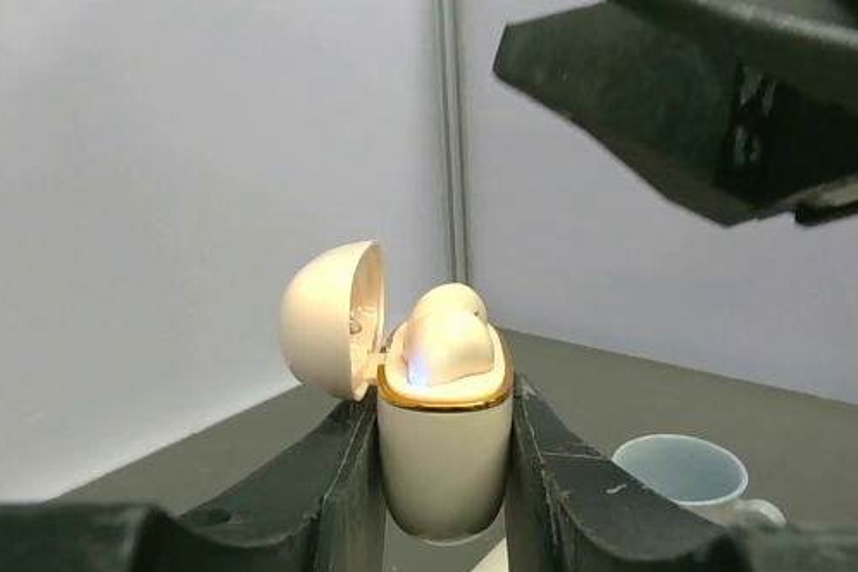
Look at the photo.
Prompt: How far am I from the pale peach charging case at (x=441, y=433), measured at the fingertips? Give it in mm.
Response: Around 37 mm, I'd say.

